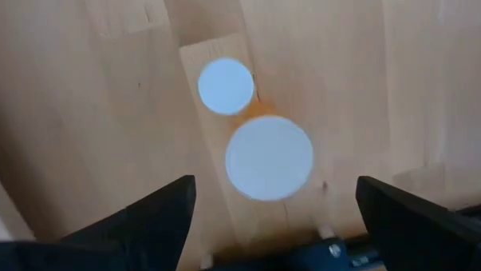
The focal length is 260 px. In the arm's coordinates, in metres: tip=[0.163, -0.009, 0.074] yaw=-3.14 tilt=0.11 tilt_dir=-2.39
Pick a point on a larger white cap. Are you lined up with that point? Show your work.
Larger white cap: at (270, 157)
Going straight down, the gripper lands at: (266, 166)
Error right in the picture ≈ 0.001 m
Error up in the picture ≈ 0.005 m
Picture right, in the arm's axes = (cos(yaw), sin(yaw)) = (cos(-3.14), sin(-3.14)) = (-1.000, -0.002)
Picture up, in the arm's axes = (-sin(yaw), cos(yaw)) = (0.002, -1.000)
Move = error right * picture right + error up * picture up = 0.001 * (-1.000, -0.002) + 0.005 * (0.002, -1.000) = (-0.001, -0.005) m
Goal = tip + move = (0.163, -0.009) + (-0.001, -0.005) = (0.162, -0.014) m
Distance to move = sqrt((-0.001)^2 + (-0.005)^2) = 0.005 m
Lined up (within 0.02 m)? 0.005 < 0.02, so yes
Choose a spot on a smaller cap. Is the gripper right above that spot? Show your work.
Smaller cap: at (226, 85)
Going straight down, the gripper lands at: (266, 166)
Error right in the picture ≈ -0.020 m
Error up in the picture ≈ 0.040 m
Picture right, in the arm's axes = (cos(yaw), sin(yaw)) = (cos(-3.14), sin(-3.14)) = (-1.000, -0.002)
Picture up, in the arm's axes = (-sin(yaw), cos(yaw)) = (0.002, -1.000)
Move = error right * picture right + error up * picture up = -0.020 * (-1.000, -0.002) + 0.040 * (0.002, -1.000) = (0.020, -0.040) m
Goal = tip + move = (0.163, -0.009) + (0.020, -0.040) = (0.183, -0.049) m
Distance to move = sqrt(0.020^2 + (-0.040)^2) = 0.045 m
Lined up (within 0.02 m)? 0.045 >= 0.02, so no
